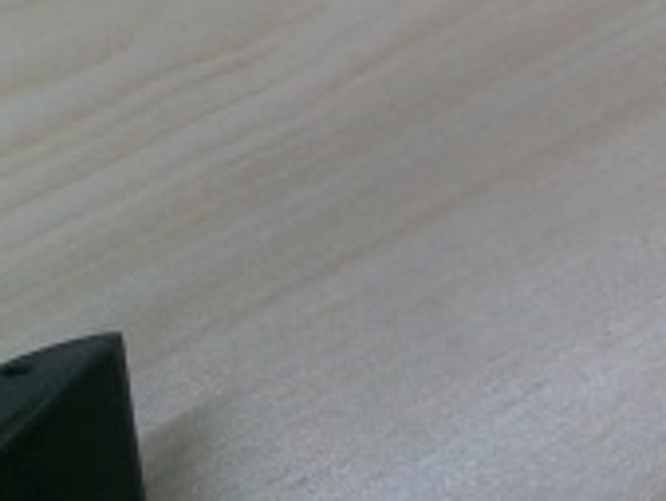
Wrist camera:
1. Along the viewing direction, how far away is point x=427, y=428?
10.4 cm
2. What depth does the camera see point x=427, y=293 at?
11.3 cm
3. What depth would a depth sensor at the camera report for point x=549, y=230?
11.5 cm
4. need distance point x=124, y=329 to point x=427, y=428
4.2 cm
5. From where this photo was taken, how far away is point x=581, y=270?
11.1 cm
